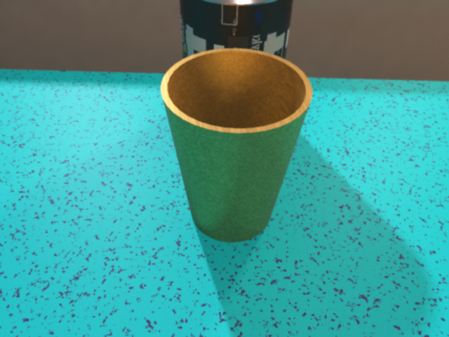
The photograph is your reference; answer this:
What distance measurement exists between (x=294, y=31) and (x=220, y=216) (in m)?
0.335

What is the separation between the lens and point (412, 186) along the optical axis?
0.284m

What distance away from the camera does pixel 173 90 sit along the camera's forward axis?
0.212 m

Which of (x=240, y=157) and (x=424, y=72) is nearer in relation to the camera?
(x=240, y=157)

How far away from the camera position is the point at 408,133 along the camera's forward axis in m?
0.325

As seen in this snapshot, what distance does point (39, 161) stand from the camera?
295mm

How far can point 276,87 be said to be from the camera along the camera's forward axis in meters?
0.228

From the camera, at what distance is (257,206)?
0.224 metres

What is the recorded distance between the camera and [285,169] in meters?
0.217

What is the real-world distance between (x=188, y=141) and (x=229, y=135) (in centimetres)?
2.3

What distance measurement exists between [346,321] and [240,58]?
0.490 ft

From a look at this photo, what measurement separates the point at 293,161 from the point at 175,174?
8.5 cm

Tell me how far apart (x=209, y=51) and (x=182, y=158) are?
61 millimetres

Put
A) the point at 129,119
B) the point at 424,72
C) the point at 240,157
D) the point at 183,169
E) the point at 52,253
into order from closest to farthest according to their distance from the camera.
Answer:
the point at 240,157
the point at 183,169
the point at 52,253
the point at 129,119
the point at 424,72

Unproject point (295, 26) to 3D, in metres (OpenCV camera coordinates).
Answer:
(0.083, -0.166, 0.487)

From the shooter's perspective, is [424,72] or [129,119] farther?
[424,72]

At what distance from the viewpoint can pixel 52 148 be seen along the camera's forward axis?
30.5 centimetres

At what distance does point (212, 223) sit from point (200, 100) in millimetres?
70

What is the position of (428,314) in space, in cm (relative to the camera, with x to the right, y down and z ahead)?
(10.6, 7.6, 21.8)

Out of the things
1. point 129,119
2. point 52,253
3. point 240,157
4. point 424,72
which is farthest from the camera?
point 424,72

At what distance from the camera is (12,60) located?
52.6 centimetres

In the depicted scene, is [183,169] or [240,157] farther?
[183,169]

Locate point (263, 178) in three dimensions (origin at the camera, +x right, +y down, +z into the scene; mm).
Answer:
(19, 5, 205)
